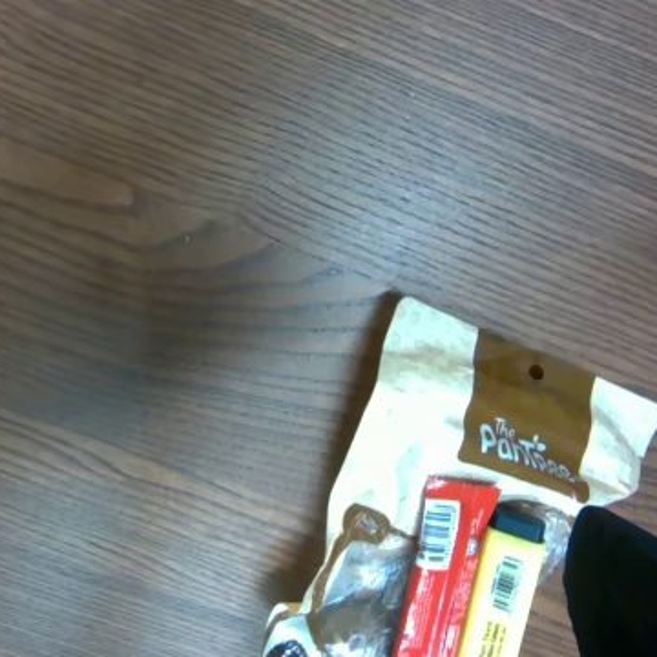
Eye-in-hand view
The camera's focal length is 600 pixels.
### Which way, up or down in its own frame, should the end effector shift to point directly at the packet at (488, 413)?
Down

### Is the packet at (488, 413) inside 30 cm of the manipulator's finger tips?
Yes

